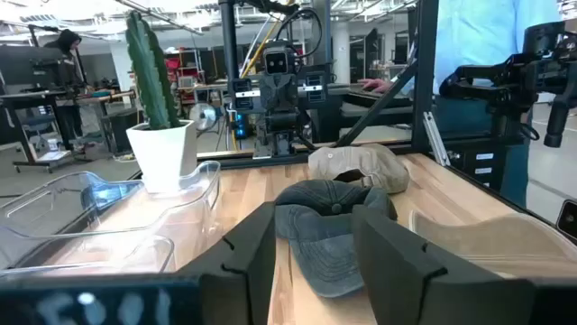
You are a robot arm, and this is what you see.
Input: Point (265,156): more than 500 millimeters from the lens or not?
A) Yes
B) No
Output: A) Yes
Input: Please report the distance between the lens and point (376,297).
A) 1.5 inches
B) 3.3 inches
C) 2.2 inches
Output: B) 3.3 inches
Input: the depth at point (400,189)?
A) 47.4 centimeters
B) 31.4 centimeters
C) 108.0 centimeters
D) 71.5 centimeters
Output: A) 47.4 centimeters
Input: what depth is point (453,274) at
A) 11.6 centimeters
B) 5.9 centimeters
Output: B) 5.9 centimeters
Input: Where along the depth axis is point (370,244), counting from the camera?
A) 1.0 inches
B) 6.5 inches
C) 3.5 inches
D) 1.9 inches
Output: C) 3.5 inches
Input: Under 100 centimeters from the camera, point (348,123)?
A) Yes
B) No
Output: A) Yes
